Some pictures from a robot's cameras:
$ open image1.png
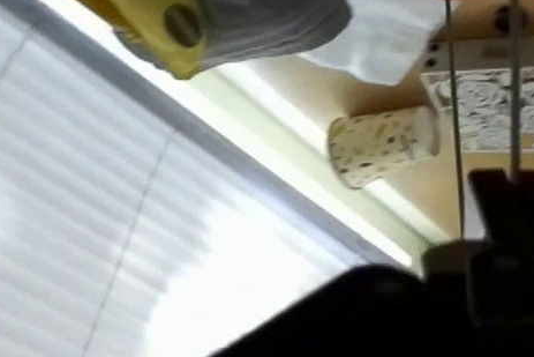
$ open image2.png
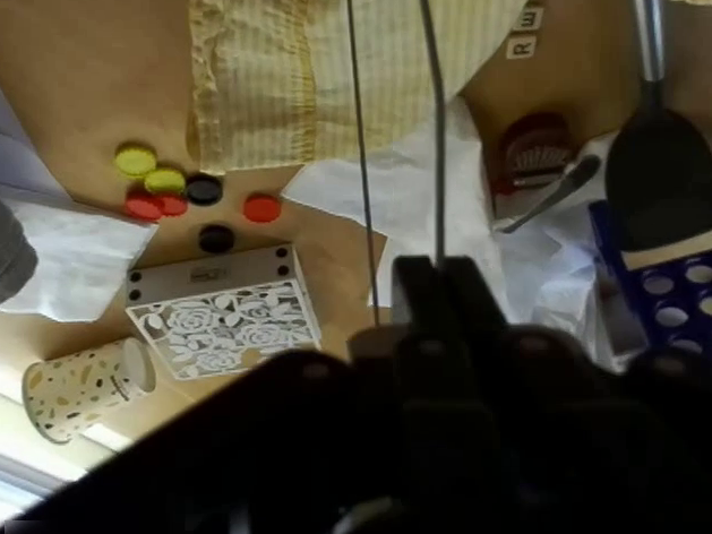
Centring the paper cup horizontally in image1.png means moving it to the left.
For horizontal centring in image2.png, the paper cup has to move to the right.
